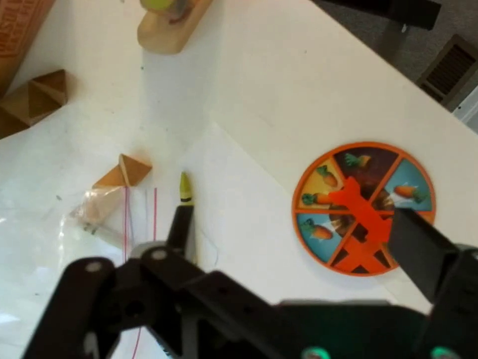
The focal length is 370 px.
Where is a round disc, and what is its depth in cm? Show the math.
Position in the image: (351, 220)
Edges: (316, 260), (406, 152)
Apparent size = sqrt((406 - 316)**2 + (260 - 152)**2) = 141 px
Actual size ~ 9.6 cm
Depth = focal length * actual size / apparent size = 370 * 9.6 / 141 = 25.2 cm
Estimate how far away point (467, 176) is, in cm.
24.3
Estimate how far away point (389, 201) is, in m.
0.25
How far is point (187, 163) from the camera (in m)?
0.26
